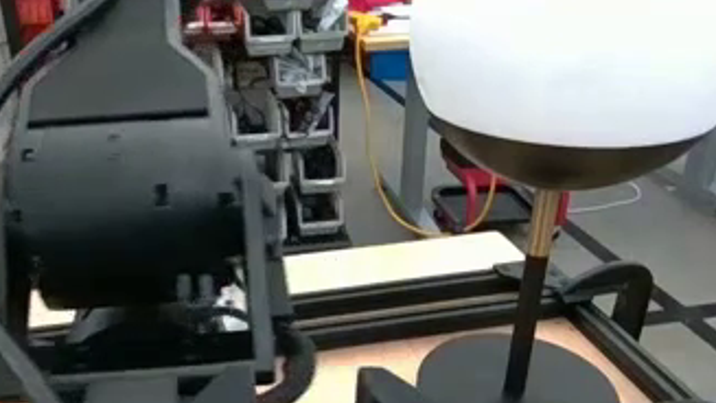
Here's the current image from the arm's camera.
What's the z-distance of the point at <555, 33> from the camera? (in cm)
About 39 centimeters.
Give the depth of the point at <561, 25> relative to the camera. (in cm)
About 39 centimeters.
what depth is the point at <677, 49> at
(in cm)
About 39 centimeters.
